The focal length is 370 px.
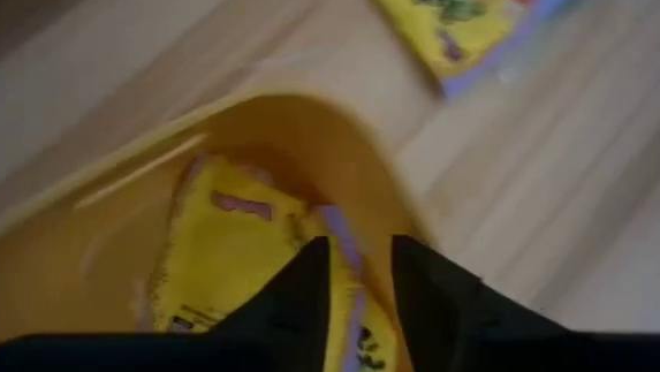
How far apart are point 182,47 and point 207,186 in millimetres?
50

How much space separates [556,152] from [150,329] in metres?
0.21

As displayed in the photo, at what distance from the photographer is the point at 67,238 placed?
0.12 metres

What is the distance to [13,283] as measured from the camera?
0.12 meters

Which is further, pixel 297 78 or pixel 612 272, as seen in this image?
pixel 612 272

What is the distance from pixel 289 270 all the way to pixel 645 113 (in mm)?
252

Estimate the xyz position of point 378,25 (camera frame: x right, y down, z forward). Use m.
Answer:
(0.020, -0.068, 0.158)

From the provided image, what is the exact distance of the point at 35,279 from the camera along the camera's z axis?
0.12 metres

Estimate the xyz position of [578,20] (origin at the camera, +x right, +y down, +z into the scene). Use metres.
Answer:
(0.133, -0.089, 0.201)

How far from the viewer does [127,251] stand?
130 mm

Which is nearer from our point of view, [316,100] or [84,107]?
[84,107]

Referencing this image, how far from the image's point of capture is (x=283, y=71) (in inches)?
5.72

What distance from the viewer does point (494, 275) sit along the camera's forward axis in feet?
0.62

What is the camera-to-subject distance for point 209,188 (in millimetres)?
133

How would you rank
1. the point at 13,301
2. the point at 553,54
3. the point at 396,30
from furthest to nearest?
the point at 553,54 → the point at 396,30 → the point at 13,301

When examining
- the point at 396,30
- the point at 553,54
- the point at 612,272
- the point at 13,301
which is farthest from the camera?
the point at 612,272

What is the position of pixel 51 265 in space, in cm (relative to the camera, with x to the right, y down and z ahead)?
(-9.4, 2.7, 12.2)

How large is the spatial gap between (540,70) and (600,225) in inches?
3.86

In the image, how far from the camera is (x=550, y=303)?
20.6 cm

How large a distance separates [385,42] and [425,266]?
0.365 feet

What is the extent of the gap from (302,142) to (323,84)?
26mm

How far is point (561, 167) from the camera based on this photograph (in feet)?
0.67

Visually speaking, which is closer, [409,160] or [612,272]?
[409,160]
